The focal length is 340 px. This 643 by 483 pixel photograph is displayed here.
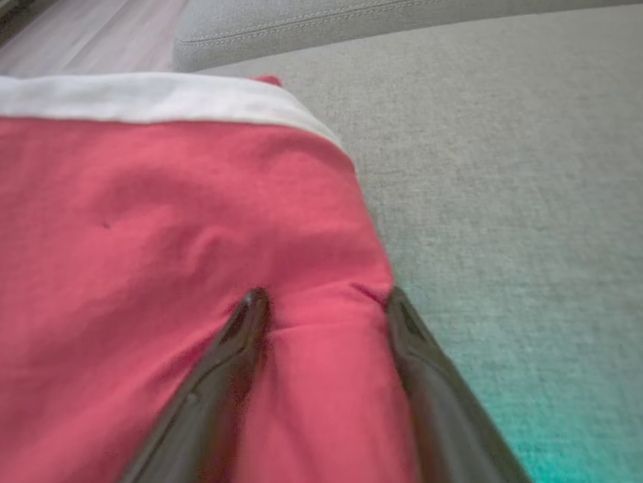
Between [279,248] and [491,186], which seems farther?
[491,186]

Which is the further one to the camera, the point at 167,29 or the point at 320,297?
the point at 167,29

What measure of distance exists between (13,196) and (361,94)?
0.15 m

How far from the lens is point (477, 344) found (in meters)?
0.09

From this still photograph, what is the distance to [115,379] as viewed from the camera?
0.257 ft

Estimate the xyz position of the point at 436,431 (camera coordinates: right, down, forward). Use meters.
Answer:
(0.023, 0.037, 0.063)

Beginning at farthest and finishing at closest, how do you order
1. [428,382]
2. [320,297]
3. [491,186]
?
[491,186] → [320,297] → [428,382]

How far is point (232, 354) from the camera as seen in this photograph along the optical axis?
79 millimetres

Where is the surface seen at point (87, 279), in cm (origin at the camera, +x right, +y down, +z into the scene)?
(-6.0, 1.0, 8.4)

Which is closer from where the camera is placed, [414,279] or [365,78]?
[414,279]

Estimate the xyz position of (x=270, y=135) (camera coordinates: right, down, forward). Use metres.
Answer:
(-0.015, -0.031, 0.103)

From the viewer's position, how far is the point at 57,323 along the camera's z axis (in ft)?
0.26

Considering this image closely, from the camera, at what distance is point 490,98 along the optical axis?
0.506 ft

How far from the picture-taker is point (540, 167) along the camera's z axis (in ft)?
0.40

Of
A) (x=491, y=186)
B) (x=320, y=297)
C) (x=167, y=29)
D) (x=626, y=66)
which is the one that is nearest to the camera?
(x=320, y=297)

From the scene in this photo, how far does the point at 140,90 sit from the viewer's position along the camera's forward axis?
0.345 ft

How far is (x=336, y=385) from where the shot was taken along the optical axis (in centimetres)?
7.5

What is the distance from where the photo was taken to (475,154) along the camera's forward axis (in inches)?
5.19

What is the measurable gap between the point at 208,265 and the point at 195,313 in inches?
0.53

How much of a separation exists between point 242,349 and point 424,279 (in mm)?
57

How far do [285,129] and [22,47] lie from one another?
7.932ft

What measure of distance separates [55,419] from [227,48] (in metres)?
0.41
